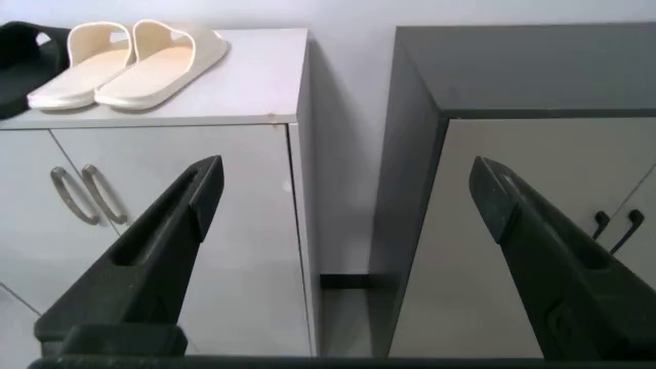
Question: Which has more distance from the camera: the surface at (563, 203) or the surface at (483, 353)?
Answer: The surface at (483, 353)

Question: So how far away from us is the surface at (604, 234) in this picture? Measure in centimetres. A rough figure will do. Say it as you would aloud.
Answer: Forty-five centimetres

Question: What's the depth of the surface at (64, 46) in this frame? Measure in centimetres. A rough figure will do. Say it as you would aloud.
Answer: Forty-three centimetres

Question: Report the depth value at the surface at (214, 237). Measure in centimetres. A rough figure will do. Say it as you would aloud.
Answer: Forty-five centimetres

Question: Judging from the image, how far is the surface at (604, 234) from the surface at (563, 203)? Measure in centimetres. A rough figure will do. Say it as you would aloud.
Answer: Ten centimetres

